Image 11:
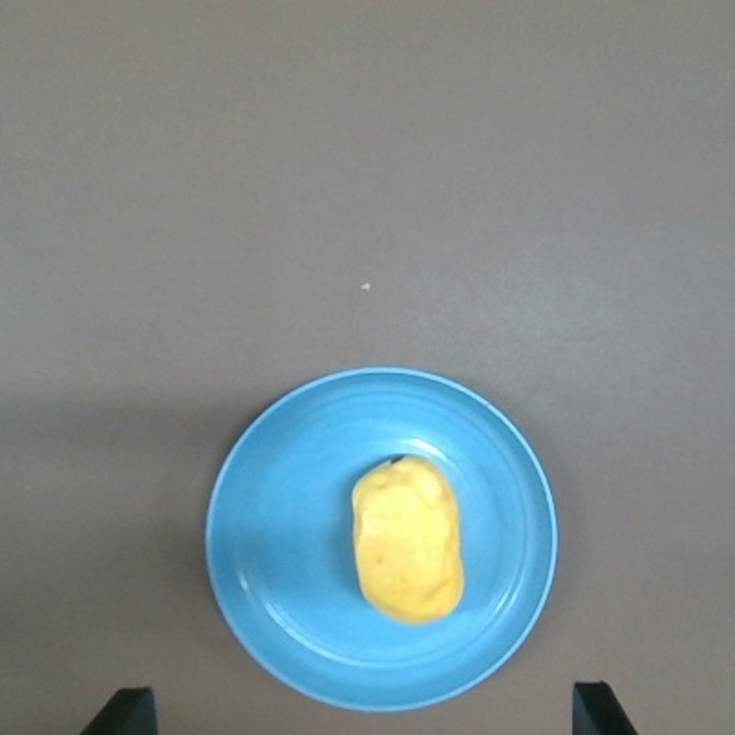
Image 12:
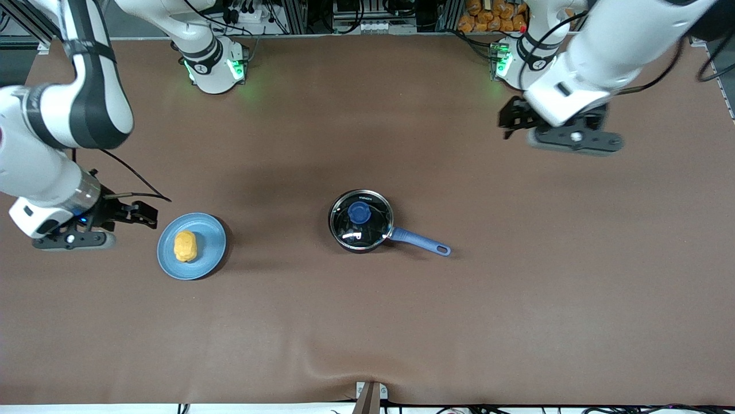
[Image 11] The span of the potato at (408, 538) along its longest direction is 3.5 in.
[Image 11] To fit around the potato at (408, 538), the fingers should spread 2.2 in.
